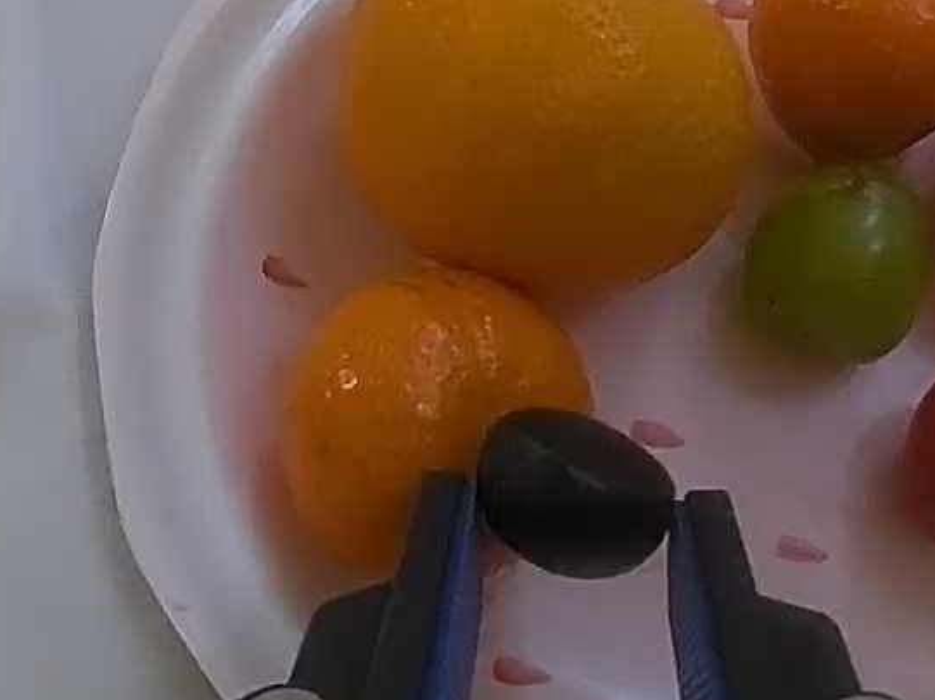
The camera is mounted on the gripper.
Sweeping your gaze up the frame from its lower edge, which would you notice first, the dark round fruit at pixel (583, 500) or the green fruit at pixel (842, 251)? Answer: the dark round fruit
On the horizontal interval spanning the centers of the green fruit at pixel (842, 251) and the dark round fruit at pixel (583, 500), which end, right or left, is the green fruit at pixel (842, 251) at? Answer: right
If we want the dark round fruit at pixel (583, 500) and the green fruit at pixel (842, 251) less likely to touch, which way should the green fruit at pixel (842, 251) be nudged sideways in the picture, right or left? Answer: right
